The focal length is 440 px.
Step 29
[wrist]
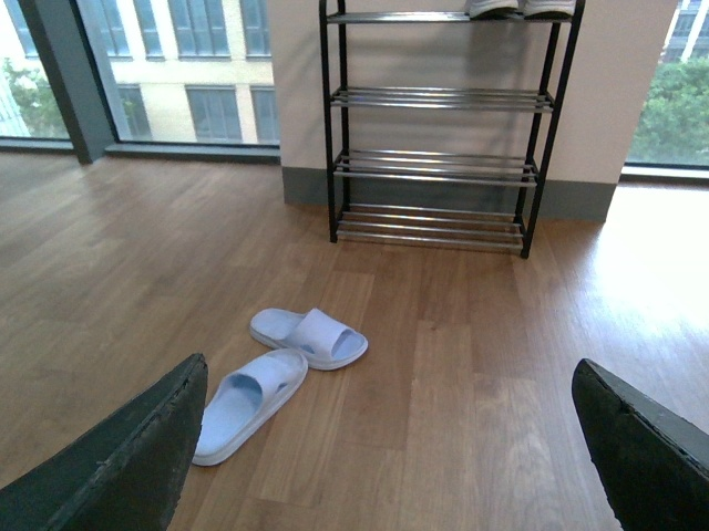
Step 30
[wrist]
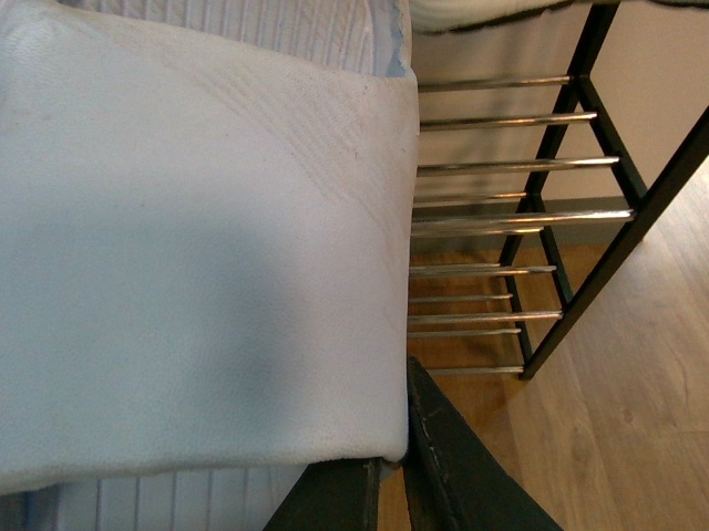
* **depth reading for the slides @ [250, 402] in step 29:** 0.68 meters
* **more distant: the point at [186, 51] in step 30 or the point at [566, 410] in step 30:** The point at [566, 410] in step 30
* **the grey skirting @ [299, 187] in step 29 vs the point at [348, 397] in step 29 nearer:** The point at [348, 397] in step 29
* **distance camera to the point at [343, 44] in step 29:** 1.05 meters
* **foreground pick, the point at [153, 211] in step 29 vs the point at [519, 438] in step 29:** The point at [519, 438] in step 29
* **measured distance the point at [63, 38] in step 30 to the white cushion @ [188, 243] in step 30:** 0.04 meters
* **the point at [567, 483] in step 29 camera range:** 0.60 meters
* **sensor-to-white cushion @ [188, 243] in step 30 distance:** 0.07 meters
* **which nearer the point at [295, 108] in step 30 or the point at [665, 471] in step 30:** The point at [295, 108] in step 30
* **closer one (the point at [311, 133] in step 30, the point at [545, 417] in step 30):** The point at [311, 133] in step 30
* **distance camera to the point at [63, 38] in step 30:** 0.07 meters
